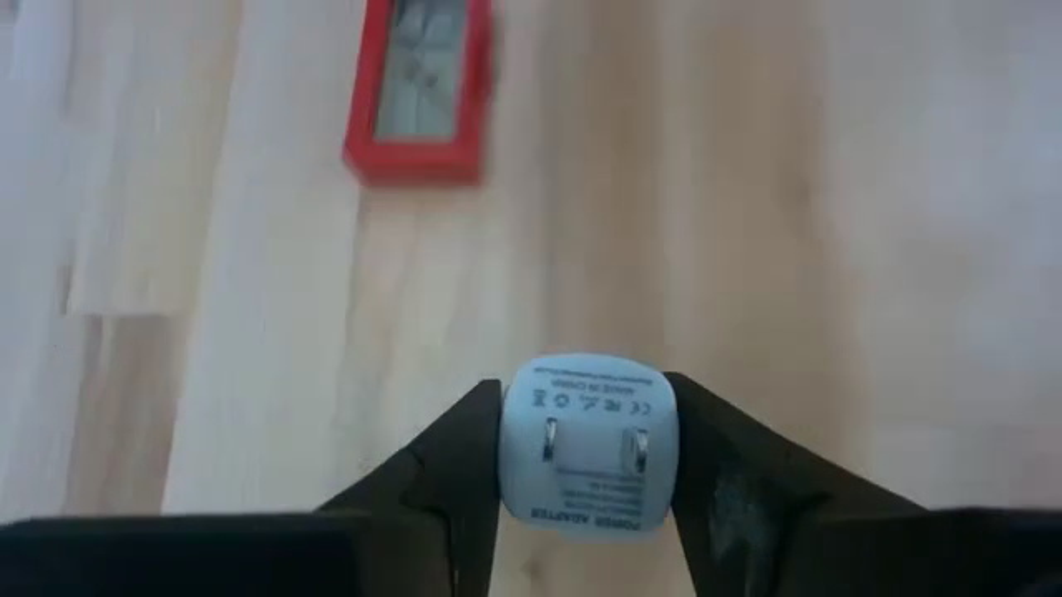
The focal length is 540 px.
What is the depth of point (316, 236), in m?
0.16
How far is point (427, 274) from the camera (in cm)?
15.2
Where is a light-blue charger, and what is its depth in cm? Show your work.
Pixel: (584, 446)
Edge pixels: (582, 532), (596, 355)
Span in the image = sqrt((596 - 582)^2 + (532 - 355)^2) = 178 px
Physical span ≈ 2.9 cm
Depth = focal length * physical span / span in the image = 540 * 2.9 / 178 = 8.8 cm
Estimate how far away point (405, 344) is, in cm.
14.8
